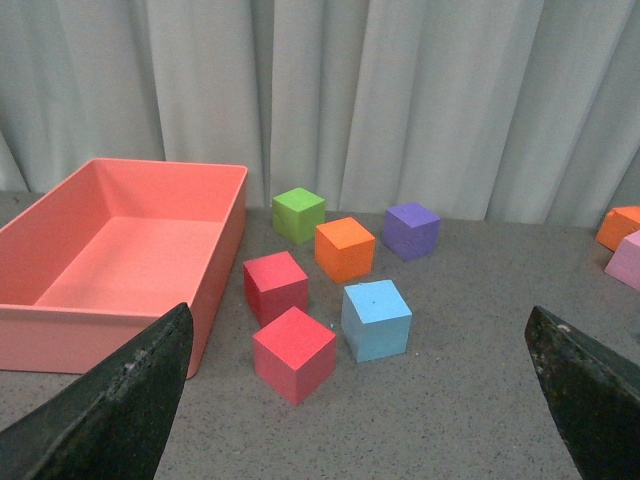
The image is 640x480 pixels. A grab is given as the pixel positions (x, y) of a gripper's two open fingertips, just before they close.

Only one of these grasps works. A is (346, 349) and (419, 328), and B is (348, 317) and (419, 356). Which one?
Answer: A

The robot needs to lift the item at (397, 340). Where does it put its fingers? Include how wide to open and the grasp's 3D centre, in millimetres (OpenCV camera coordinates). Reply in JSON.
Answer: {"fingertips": [[338, 306], [410, 340]], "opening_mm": 90, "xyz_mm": [59, 85, 445]}

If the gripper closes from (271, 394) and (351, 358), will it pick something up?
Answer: Yes

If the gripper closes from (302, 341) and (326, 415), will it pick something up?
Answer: No

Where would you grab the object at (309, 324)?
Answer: [[251, 350], [338, 362]]

